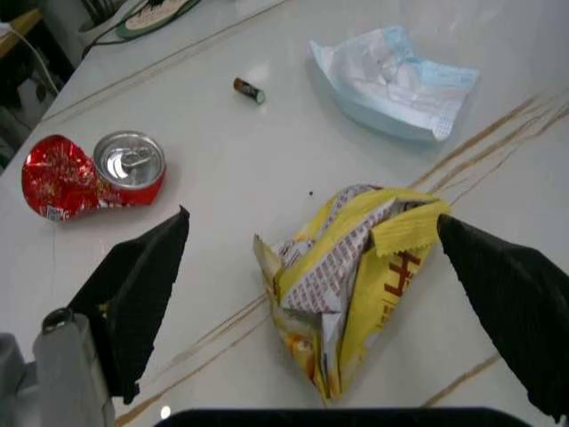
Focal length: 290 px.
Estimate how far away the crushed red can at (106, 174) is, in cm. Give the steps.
Actual size ≈ 12.1 cm
Opposite edges: (22, 180), (164, 171)
Apparent size = √((164 - 22)² + (180 - 171)²) = 142 px
Depth = focal length × actual size / apparent size = 290 × 12.1 / 142 = 24.7 cm
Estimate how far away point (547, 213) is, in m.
0.146
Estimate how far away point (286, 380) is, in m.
0.141
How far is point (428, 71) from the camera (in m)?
0.225
